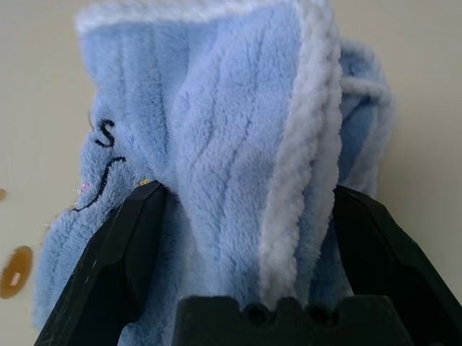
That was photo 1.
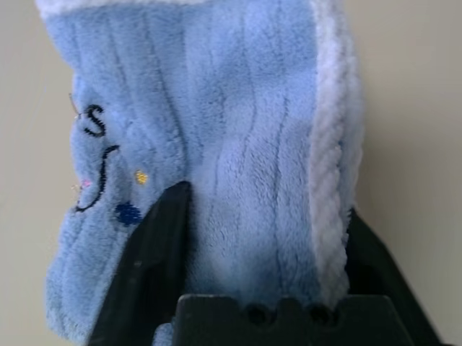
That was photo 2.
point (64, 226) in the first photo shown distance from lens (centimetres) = 10.4
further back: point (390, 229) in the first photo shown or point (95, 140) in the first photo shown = point (95, 140) in the first photo shown
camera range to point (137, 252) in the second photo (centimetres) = 7.5
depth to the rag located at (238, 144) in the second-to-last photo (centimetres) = 8.2
